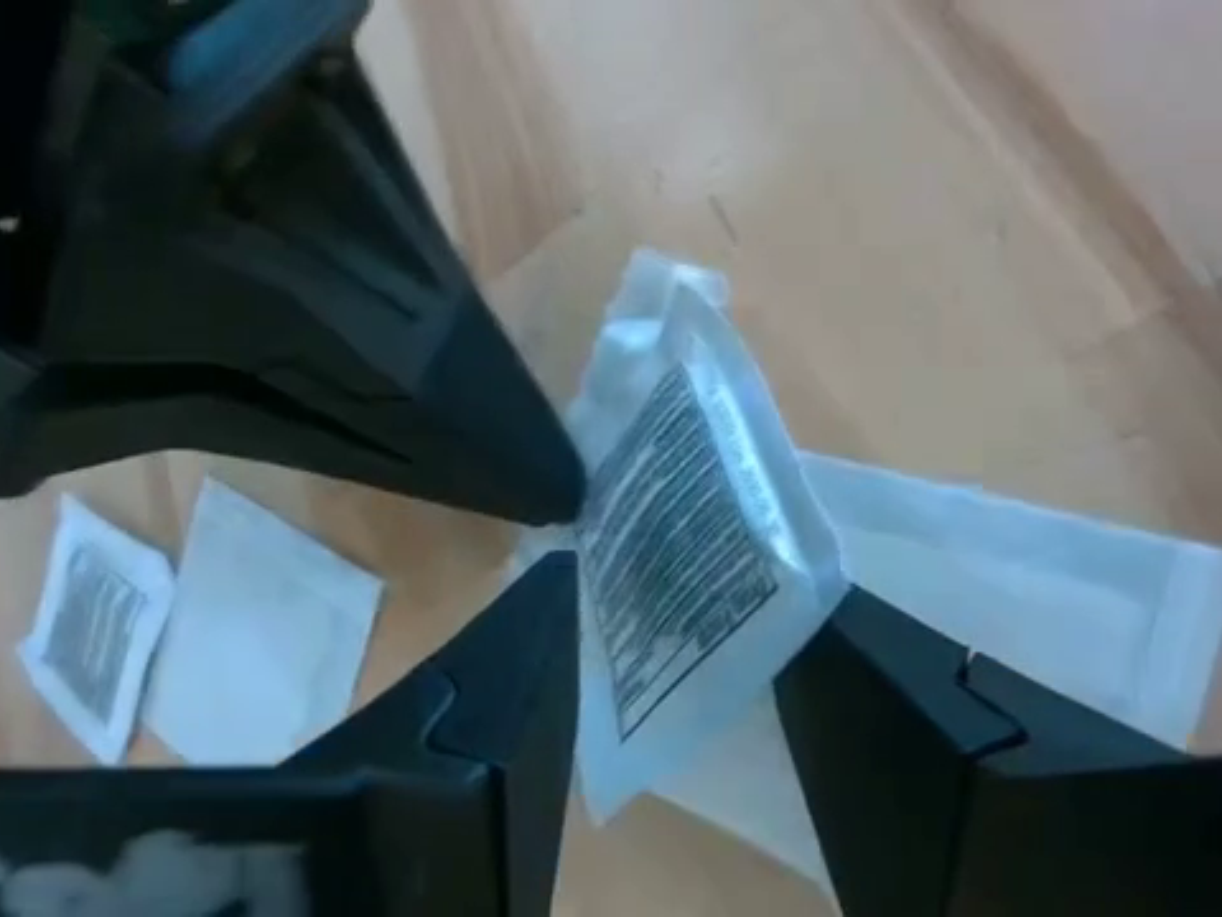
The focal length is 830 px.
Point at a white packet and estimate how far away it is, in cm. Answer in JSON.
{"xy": [709, 561], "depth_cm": 9.9}
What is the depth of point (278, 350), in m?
0.11
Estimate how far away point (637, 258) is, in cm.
13.5
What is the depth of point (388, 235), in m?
0.11
